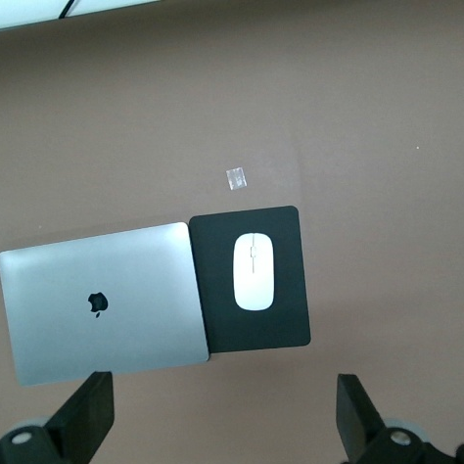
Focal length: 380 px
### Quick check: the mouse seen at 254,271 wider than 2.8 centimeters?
yes

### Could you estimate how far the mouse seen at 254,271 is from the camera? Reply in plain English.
The mouse seen at 254,271 sits about 55.5 centimeters away.

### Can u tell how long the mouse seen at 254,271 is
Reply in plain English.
My estimate is 11.4 centimeters.

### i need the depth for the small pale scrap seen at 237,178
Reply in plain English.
That's 55.6 centimeters.

